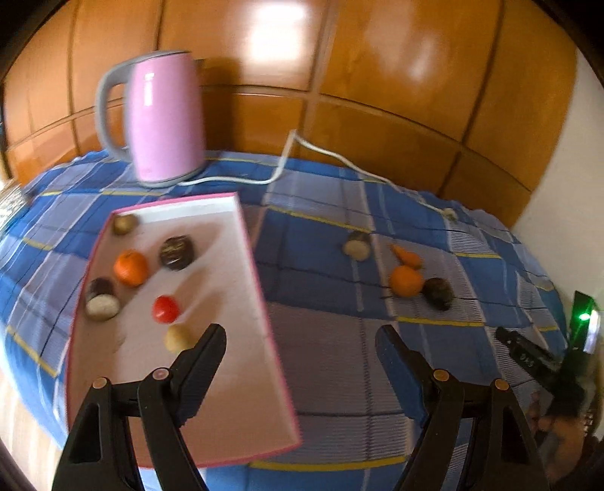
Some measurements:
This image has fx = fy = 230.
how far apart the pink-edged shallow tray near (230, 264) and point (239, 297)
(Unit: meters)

0.044 meters

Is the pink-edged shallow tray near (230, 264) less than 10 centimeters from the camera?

no

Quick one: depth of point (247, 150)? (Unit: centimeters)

It's about 48.5 centimeters away.

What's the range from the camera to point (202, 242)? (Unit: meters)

Roughly 0.261 meters from the viewpoint.

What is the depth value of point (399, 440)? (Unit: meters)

It's about 0.143 meters away.

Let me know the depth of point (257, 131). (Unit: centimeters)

About 45.2 centimeters from the camera.

